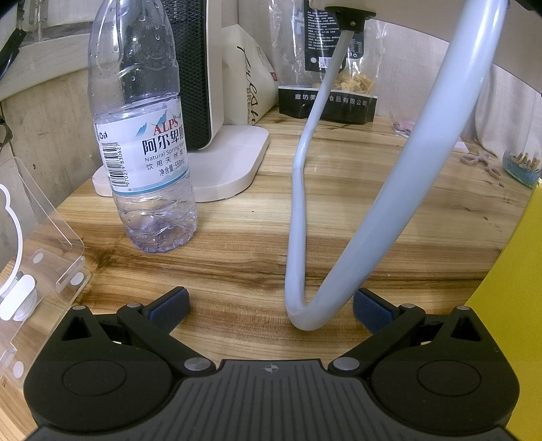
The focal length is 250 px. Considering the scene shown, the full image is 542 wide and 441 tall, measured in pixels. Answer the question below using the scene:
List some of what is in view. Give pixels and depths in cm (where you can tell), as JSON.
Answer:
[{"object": "thick white hose", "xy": [406, 183], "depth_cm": 6.3}, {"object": "white heater", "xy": [203, 101], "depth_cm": 24.6}, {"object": "wooden desk", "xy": [443, 226], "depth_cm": 22.3}, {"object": "clear acrylic stand", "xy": [37, 251]}, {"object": "bread bag", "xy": [250, 78], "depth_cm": 39.6}, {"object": "clear water bottle", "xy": [145, 146]}]

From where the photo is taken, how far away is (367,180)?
0.294 metres

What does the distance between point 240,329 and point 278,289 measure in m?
0.040

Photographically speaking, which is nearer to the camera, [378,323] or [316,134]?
[378,323]

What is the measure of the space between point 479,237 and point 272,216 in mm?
229

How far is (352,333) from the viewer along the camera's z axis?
14.0 cm

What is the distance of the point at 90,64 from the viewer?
0.098 metres

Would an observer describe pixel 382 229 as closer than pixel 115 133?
Yes

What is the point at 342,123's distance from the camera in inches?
19.77

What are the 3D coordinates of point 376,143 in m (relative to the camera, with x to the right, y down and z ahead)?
(0.193, -0.156, 0.411)

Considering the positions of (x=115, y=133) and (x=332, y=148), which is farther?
(x=332, y=148)

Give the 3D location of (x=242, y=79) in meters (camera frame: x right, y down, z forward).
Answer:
(-0.046, -0.249, 0.366)

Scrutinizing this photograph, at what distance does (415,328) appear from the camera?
7.7 cm

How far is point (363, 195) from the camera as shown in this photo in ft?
0.870

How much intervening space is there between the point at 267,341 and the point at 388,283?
0.098 meters

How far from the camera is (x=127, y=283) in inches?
6.54

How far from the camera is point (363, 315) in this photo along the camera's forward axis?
0.119 meters

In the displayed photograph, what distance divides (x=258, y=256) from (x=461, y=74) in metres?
0.171
